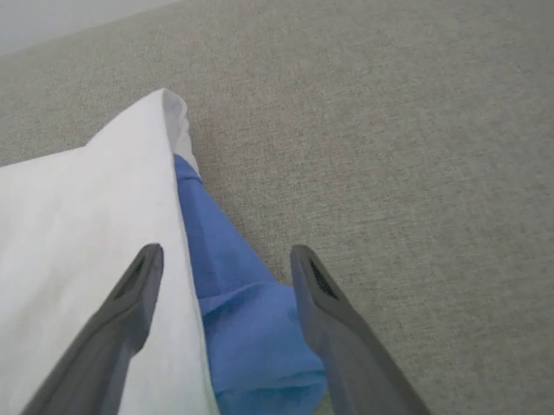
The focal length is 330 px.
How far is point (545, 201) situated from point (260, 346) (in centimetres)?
13.3

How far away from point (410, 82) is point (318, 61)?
0.177 ft

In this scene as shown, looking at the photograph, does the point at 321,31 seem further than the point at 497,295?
Yes

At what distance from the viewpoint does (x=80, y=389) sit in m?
0.056

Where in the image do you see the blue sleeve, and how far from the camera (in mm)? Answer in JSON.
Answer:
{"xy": [235, 293], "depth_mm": 125}

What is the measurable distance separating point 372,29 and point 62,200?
21.4 centimetres

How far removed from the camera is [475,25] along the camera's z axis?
212 millimetres

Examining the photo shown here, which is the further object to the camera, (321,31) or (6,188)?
(321,31)

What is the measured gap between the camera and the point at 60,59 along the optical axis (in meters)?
0.253

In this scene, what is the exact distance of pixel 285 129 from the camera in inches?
7.14

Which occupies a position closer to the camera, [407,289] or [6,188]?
[407,289]

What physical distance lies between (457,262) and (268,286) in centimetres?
7.7

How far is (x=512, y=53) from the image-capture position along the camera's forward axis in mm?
197

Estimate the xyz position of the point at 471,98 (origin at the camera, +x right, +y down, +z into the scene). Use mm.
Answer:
(98, -55, 181)

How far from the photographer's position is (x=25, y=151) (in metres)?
0.193

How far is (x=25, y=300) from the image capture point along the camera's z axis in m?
0.139

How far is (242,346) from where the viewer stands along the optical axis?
116 mm

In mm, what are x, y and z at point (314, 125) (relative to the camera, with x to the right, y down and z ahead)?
(19, -43, 181)
